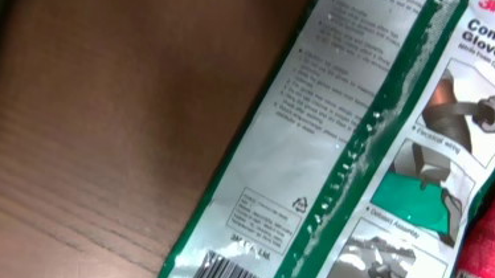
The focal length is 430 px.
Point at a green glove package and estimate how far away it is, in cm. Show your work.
Pixel: (449, 13)
Opposite edges: (259, 103), (469, 220)
Apparent span = √((469 - 259)² + (220 - 103)²) = 240 px
Physical span ≈ 12.7 cm
Depth = focal length · physical span / apparent span = 430 · 12.7 / 240 = 22.8 cm
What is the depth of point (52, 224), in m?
0.23
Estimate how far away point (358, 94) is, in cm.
22.6
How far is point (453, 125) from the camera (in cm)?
22.1
